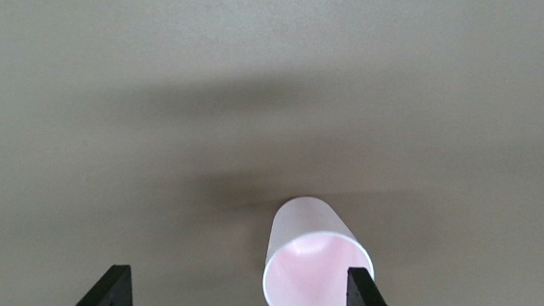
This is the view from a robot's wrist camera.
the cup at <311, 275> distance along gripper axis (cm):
13.6
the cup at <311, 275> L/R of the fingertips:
right
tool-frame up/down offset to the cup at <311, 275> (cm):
6.5 down
